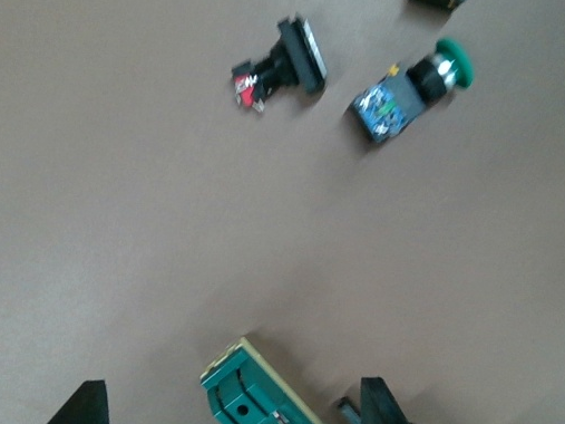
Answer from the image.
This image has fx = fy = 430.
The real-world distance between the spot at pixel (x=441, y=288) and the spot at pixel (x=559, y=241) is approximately 9.7 centimeters.
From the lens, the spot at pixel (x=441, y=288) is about 34.3 centimeters away.
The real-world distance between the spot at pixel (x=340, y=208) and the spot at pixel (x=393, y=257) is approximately 5.7 centimeters.
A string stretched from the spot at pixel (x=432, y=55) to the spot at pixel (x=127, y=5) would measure 21.9 centimeters.
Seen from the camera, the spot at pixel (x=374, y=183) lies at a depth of 33.2 centimeters.
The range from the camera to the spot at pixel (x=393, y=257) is 33.9 centimeters.
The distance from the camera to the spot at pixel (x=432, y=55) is 29.9 centimeters.
